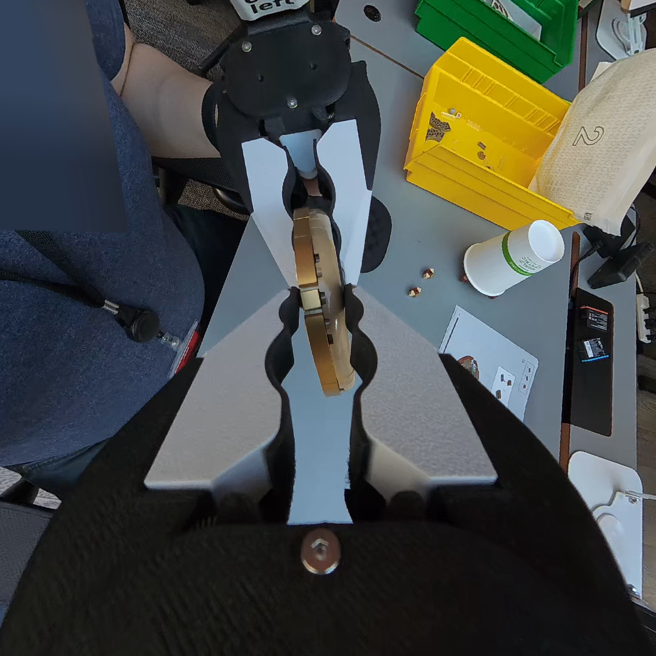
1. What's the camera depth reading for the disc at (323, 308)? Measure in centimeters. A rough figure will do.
14 cm
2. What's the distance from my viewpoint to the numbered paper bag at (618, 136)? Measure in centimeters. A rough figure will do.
47 cm
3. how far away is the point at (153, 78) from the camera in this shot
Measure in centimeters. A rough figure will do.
32 cm
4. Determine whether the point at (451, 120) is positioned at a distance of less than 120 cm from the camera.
yes
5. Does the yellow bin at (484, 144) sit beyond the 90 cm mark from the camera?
no
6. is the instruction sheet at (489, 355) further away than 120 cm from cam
no
